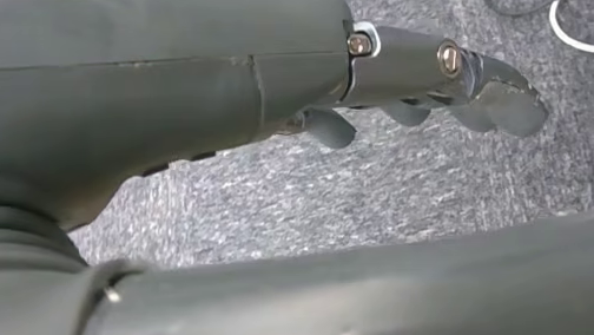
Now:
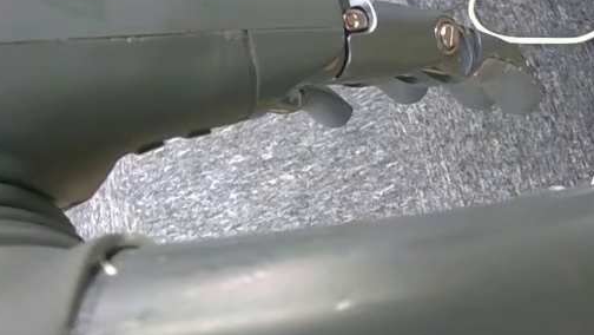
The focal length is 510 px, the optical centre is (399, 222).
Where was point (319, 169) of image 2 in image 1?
[379, 168]
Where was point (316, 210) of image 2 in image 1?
[371, 210]
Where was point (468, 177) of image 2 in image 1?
[533, 192]
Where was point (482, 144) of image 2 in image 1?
[552, 158]
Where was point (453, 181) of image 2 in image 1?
[517, 194]
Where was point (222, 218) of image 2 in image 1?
[274, 209]
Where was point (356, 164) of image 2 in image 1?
[416, 167]
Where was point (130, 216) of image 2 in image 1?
[186, 198]
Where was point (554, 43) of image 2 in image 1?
out of view
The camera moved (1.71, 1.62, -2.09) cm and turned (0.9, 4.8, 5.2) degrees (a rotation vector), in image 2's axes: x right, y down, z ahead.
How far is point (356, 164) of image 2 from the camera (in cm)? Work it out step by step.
Same point in image 1: (416, 167)
Lens distortion: small
Without the rotation = (416, 167) rotated by (-0.9, -4.8, -5.2) degrees = (369, 176)
Shift in x = 369 - 356 = 13 px
Pixels from centre = 369 - 399 = -30 px
Depth = (focal length · move right - pixels from centre · move ahead) / shift = (510 · 1.71 - (-30) · (-2.09)) / 13 = (872.1 - 62.7) / 13 = 809.4 / 13 = 62.3 cm
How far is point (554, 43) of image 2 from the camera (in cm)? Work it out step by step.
Same point in image 1: out of view, so can't triangulate
Depth by eye ≈ 56.8 cm
